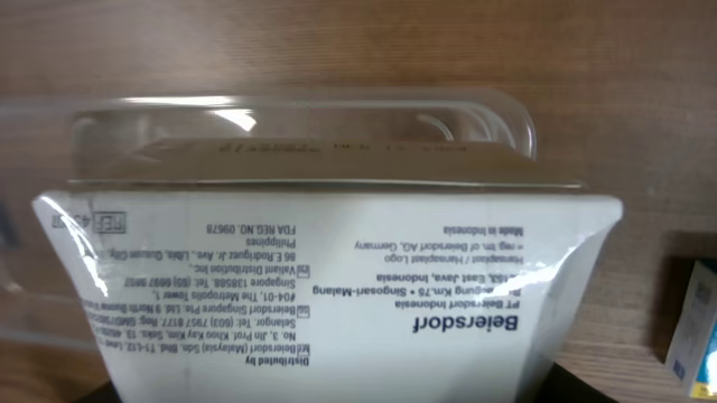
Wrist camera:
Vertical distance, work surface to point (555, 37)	0.0 cm.
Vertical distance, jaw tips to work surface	15.3 cm.
